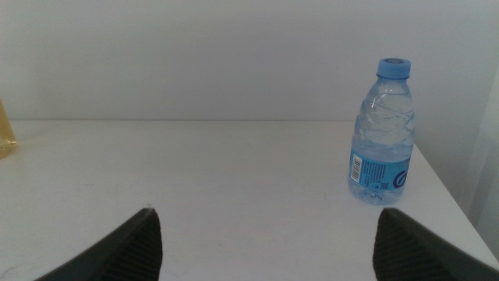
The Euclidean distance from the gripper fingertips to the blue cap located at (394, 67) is 28.9 centimetres.
